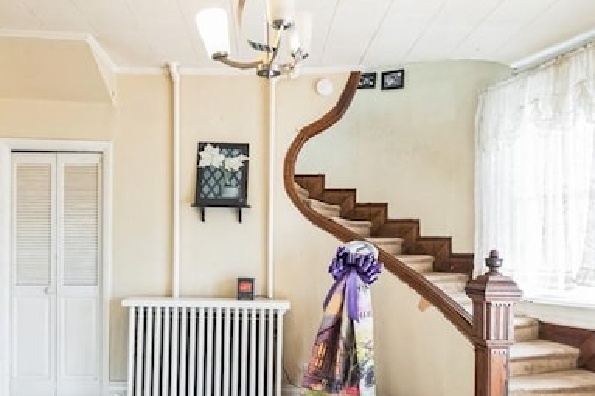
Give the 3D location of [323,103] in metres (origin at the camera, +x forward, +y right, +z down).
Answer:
(3.63, 0.20, -0.73)

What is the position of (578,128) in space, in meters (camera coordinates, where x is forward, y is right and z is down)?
(3.12, 1.87, -0.45)

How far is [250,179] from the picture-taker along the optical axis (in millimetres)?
3547

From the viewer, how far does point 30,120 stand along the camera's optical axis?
11.5 ft

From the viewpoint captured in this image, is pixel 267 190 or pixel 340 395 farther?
pixel 267 190

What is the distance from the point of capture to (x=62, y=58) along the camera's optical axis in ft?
10.4

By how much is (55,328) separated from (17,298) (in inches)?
14.7

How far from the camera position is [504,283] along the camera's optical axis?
92.5 inches

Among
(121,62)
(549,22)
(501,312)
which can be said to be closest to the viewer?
(501,312)

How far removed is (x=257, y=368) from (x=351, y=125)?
2.45 m

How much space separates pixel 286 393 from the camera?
10.7 ft

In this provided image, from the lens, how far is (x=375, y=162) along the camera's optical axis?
4.32 m

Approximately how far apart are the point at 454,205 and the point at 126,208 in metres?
2.74

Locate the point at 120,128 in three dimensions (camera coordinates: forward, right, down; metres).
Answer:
(3.55, -1.40, -0.53)

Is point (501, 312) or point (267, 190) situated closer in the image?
point (501, 312)

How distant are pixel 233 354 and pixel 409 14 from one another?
2506 millimetres

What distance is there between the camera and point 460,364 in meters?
2.57

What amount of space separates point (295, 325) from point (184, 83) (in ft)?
6.86

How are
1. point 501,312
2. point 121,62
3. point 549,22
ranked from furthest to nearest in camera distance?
point 121,62, point 549,22, point 501,312

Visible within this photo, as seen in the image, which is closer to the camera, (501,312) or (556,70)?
(501,312)

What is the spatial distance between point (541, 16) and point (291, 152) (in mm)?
1827

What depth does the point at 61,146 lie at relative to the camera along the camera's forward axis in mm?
3498

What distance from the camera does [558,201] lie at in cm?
319
